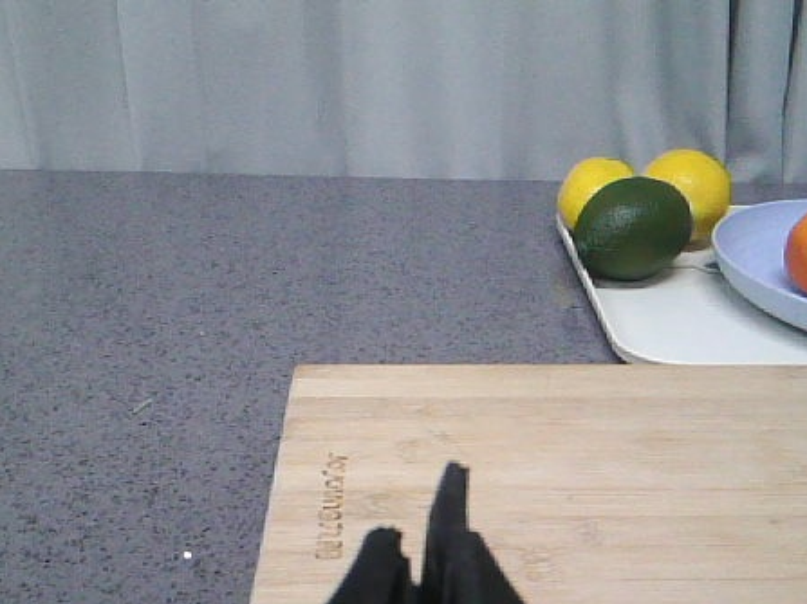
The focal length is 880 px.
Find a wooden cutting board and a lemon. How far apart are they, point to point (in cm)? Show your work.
Wooden cutting board: at (674, 512), depth ≈ 36.3 cm
Lemon: at (585, 179), depth ≈ 64.6 cm
Gap in the image plane ≈ 20.5 cm
Depth gap = 64.6 − 36.3 = 28.3 cm
Straight-line distance = √(gap in the image plane² + depth gap²) = √(20.5² + 28.3²) = 34.9 cm
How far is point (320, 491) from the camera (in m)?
0.368
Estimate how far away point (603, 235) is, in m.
0.572
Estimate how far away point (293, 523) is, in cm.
34.9
